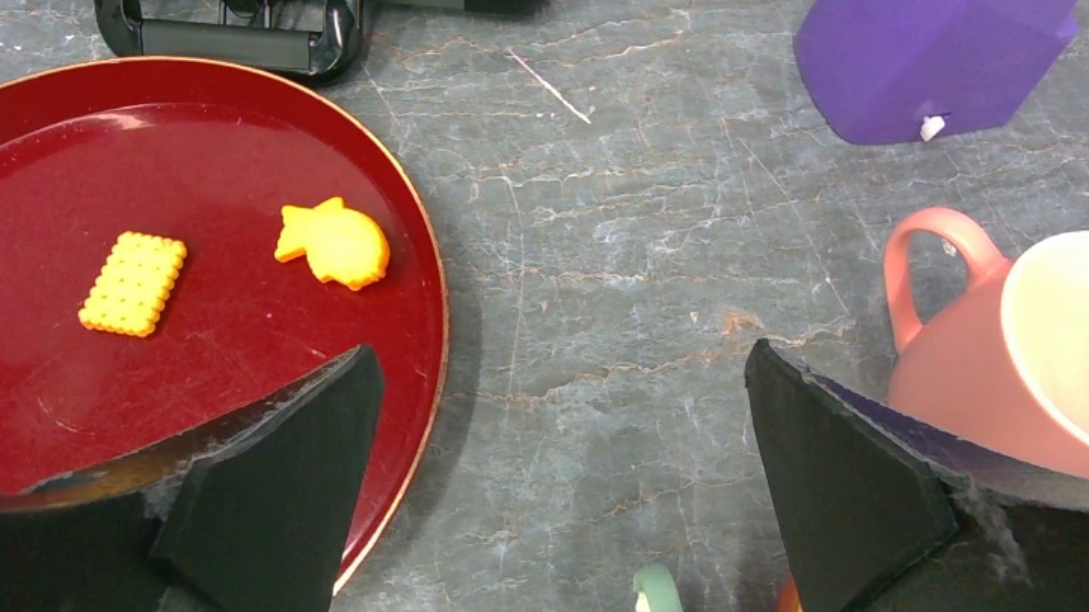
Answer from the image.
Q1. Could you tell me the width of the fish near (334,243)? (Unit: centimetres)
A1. About 4.0 cm.

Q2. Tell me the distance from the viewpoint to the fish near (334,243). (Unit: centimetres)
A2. About 29.7 cm.

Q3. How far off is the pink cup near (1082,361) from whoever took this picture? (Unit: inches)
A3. About 10.3 in.

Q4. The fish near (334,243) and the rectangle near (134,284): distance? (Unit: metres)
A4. About 0.092 m.

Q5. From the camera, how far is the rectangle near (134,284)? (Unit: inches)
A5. About 11.6 in.

